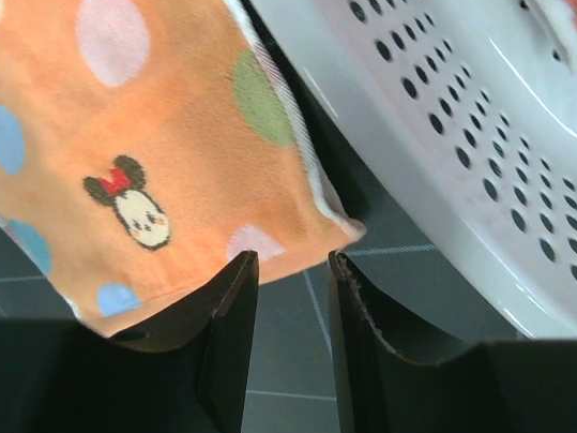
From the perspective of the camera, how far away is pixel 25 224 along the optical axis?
298mm

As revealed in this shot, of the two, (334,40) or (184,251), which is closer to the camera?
(334,40)

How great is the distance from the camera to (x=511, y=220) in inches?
4.48

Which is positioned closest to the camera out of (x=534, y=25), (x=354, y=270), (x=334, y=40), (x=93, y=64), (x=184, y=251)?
(x=334, y=40)

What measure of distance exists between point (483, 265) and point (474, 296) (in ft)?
0.372

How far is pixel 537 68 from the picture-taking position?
0.486 feet

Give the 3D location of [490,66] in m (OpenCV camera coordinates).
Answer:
(0.075, -0.055, 0.151)

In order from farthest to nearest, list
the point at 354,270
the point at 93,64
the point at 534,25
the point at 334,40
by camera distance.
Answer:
the point at 93,64 > the point at 534,25 > the point at 354,270 > the point at 334,40

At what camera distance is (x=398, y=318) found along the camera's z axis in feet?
0.286

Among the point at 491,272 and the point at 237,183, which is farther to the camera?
the point at 237,183

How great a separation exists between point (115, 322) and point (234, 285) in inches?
8.62

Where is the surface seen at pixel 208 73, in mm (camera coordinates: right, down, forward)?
(-39, -69, 201)

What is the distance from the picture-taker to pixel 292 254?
0.219 metres

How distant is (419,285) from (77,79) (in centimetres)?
21.5

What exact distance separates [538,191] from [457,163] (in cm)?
4.6

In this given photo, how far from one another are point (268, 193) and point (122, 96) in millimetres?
95

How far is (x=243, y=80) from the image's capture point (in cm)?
19.7

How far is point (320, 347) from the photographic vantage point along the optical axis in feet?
0.855

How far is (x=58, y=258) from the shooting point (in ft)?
0.989

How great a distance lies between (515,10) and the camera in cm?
14.4

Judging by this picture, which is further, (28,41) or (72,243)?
(72,243)

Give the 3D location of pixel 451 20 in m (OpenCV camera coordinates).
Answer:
(0.059, -0.071, 0.148)

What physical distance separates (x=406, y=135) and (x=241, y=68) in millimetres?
119
